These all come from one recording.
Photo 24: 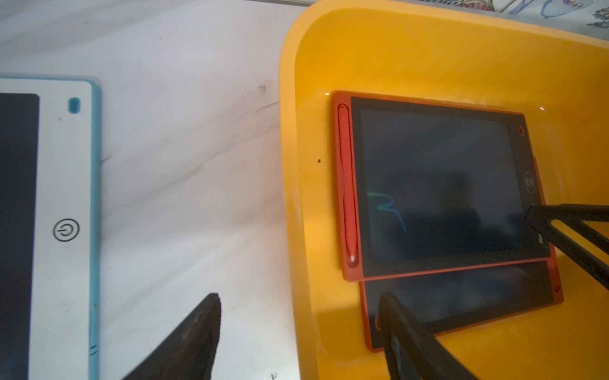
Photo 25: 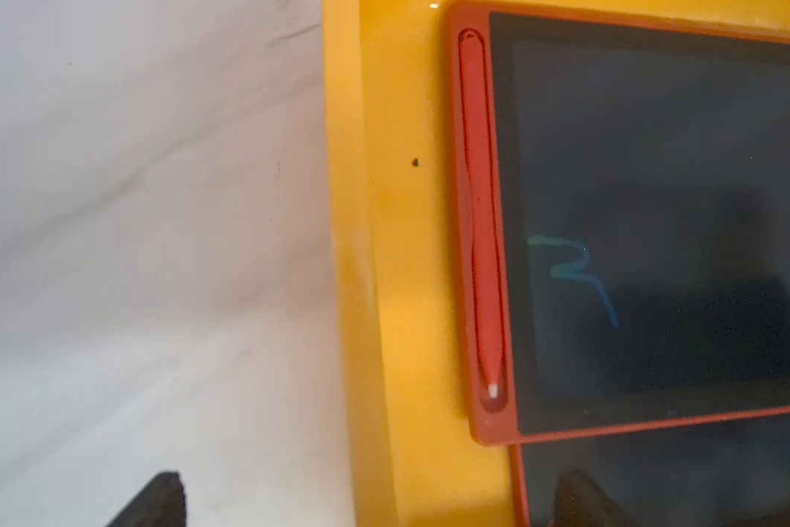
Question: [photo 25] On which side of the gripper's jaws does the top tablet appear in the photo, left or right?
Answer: Right.

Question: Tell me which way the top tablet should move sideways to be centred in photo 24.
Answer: Left.

